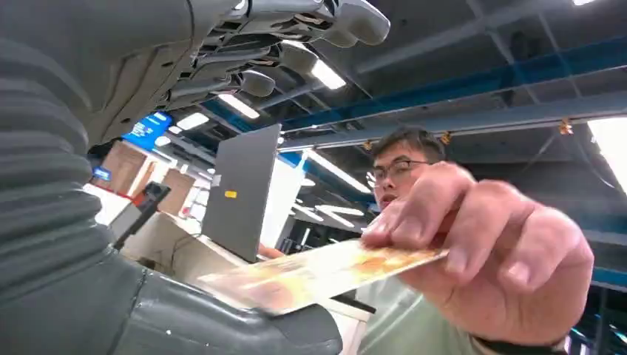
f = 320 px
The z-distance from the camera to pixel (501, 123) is 7.0 ft.
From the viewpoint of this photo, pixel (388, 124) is 9.8 ft away.
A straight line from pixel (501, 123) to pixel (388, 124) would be 3.4 ft long.
